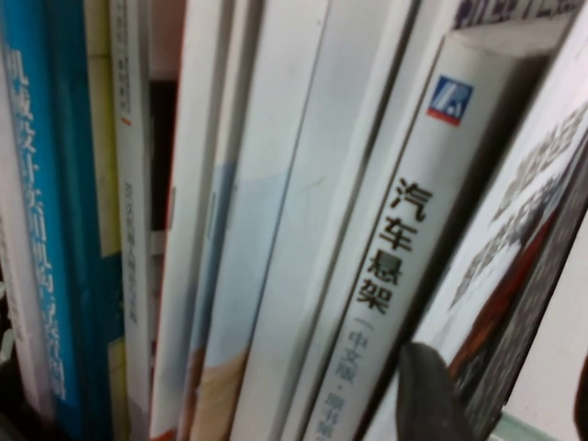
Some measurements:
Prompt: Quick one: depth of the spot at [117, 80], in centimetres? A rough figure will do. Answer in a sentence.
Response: The spot at [117, 80] has a depth from the camera of 18 cm.

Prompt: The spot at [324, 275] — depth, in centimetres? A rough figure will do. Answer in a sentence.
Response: The depth of the spot at [324, 275] is 12 cm.

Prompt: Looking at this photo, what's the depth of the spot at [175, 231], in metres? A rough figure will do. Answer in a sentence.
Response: From where the picture was taken, the spot at [175, 231] is about 0.12 m away.

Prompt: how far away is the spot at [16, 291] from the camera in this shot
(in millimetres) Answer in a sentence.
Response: The camera sees the spot at [16, 291] at a depth of 225 mm.

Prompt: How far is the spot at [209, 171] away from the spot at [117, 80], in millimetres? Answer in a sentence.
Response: Measured in 3D, the distance from the spot at [209, 171] to the spot at [117, 80] is 87 mm.

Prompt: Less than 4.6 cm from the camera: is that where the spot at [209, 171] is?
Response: No

